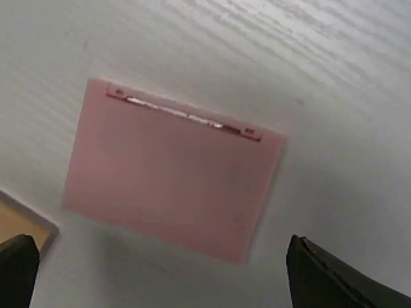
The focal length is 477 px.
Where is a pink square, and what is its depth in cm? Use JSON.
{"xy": [172, 168], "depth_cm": 17.6}
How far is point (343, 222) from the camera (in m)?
0.178
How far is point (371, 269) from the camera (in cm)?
18.0
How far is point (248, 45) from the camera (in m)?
0.167
